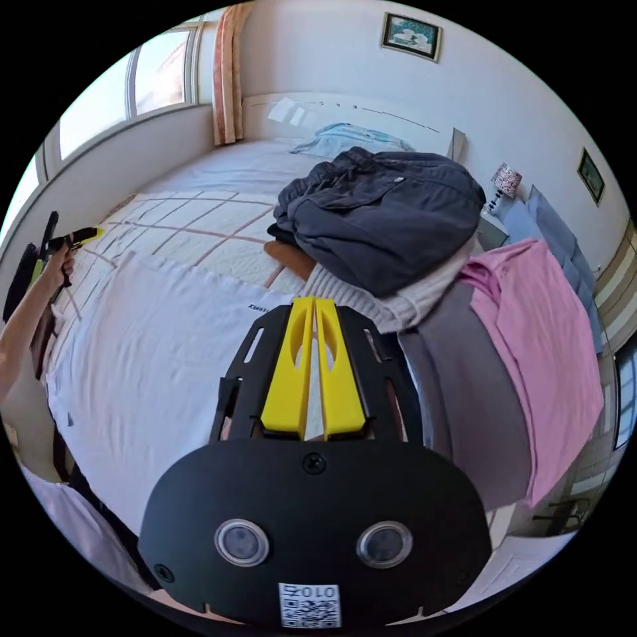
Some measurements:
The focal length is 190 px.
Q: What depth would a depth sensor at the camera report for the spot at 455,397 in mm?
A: 130 mm
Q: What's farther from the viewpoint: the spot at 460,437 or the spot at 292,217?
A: the spot at 292,217
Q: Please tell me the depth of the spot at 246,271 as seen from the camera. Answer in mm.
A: 330 mm
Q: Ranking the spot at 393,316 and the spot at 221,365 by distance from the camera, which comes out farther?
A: the spot at 221,365
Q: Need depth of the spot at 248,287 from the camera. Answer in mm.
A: 312 mm
